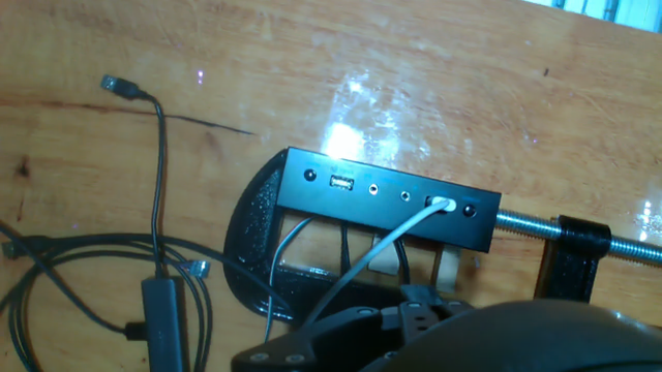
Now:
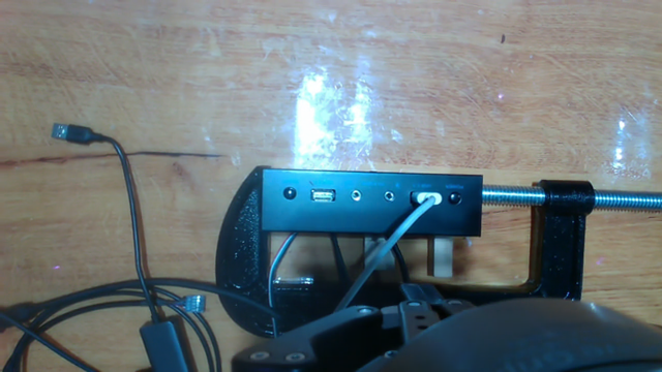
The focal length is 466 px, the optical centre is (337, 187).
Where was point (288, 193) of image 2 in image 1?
[308, 175]
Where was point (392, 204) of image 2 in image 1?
[407, 204]
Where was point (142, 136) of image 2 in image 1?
[183, 102]
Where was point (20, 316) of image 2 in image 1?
[34, 248]
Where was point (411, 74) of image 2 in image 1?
[449, 90]
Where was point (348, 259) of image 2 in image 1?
[353, 254]
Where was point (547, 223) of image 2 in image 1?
[558, 259]
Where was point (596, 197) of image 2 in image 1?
[612, 243]
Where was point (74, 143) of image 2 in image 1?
[120, 96]
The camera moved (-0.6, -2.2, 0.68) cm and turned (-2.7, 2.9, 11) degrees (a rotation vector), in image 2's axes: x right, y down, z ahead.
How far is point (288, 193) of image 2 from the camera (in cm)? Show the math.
In image 1: (308, 175)
Lens distortion: small
With the camera's turn undone = (308, 175) rotated by (2.7, -2.9, -11) degrees = (280, 161)
Parallax in y = 161 - 193 = -32 px
Pixels from centre = 161 - 187 = -26 px
Depth = (focal length * move down - pixels from centre * move ahead) / parallax = (466 * (-2.2) - (-26) * 0.68) / (-32) = (-1025.2 - (-17.68)) / (-32) = -1007.52 / (-32) = 31.5 cm
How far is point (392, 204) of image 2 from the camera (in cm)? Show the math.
In image 1: (407, 204)
Lens distortion: small
With the camera's turn undone = (407, 204) rotated by (2.7, -2.9, -11) degrees = (383, 171)
Parallax in y = 171 - 204 = -33 px
Pixels from centre = 171 - 187 = -16 px
Depth = (focal length * move down - pixels from centre * move ahead) / parallax = (466 * (-2.2) - (-16) * 0.68) / (-33) = (-1025.2 - (-10.88)) / (-33) = -1014.32 / (-33) = 30.7 cm
